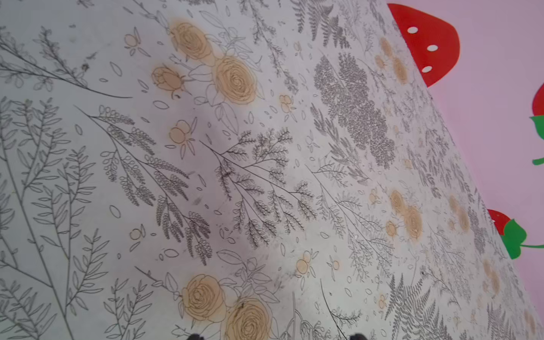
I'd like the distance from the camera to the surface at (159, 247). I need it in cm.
15.2 centimeters
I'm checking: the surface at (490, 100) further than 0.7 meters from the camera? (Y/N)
N
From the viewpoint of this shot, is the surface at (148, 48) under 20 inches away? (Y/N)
Y
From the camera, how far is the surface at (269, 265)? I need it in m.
0.190 meters
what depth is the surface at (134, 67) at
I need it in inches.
6.9 inches
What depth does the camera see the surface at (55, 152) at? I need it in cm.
13.9 centimeters
